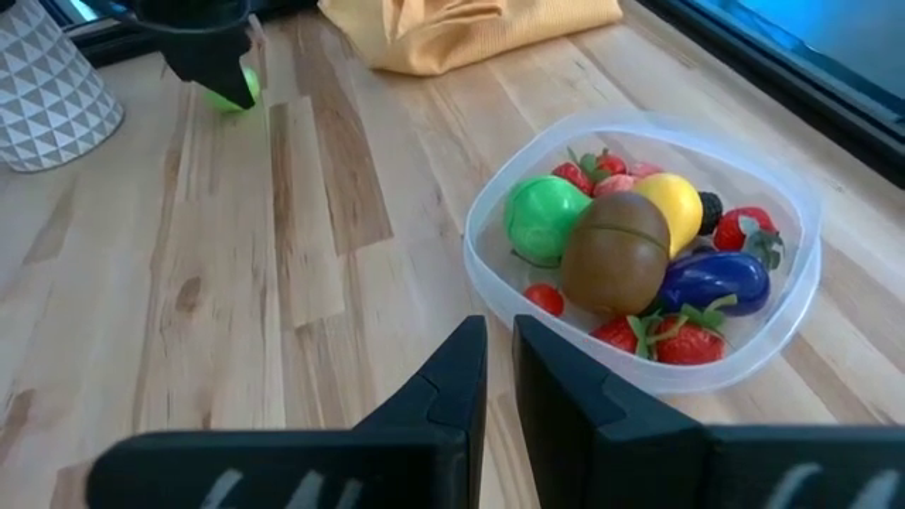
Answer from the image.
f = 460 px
[request] Turn the image a quarter turn anticlockwise: which of the produce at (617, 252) or the tupperware is then nearer the right-hand edge?
[reply] the produce
[request] After spinning the image half a turn, is the tupperware on the right-hand side?
[reply] no
[request] Suppose you stand behind the camera facing the same way. Which shoulder, right or left, is the tupperware closer to?
[reply] right
[request] Moving the produce which way, left or right, would make it less off-centre in the picture?
[reply] left
